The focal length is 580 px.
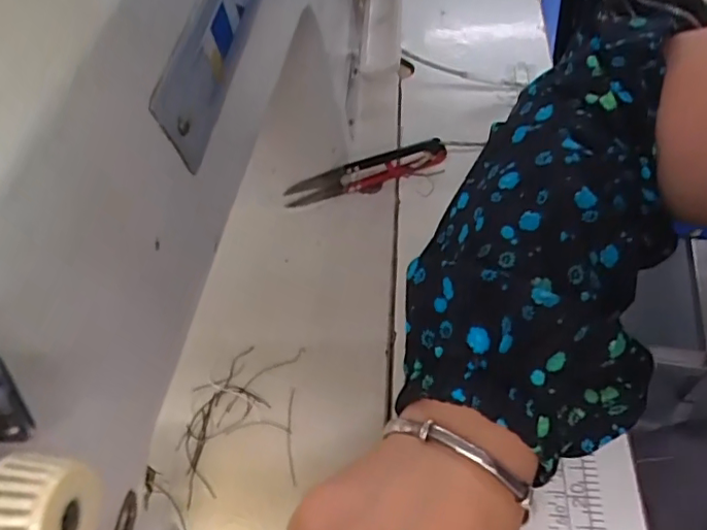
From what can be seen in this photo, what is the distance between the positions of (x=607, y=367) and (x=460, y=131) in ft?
0.792

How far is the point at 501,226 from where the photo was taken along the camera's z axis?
264 millimetres

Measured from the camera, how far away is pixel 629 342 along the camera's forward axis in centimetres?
23.7

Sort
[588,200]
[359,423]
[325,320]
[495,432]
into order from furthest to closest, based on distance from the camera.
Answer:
[325,320], [359,423], [588,200], [495,432]

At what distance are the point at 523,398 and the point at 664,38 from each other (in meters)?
0.197

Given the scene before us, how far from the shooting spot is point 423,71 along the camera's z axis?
1.370ft

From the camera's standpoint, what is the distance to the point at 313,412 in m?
0.296

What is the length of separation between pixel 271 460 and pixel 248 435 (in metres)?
0.018

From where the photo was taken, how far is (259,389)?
1.001 feet

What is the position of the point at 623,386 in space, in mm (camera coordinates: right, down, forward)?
(113, 51, 243)

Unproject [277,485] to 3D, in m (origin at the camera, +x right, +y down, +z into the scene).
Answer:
(-0.036, 0.104, 0.275)

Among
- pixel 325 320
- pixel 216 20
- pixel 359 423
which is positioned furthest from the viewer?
pixel 325 320

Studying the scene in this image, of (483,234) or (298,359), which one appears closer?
(483,234)

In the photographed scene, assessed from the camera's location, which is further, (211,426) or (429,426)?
(211,426)

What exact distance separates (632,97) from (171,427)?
283mm

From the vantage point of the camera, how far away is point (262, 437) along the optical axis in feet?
0.951

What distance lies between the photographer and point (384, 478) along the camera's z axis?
209 millimetres

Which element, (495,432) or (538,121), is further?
(538,121)

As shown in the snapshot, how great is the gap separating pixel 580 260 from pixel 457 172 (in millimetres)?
145

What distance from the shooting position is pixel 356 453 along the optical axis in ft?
0.922

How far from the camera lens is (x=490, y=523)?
7.98 inches

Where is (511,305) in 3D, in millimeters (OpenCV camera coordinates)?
(62, 16, 229)
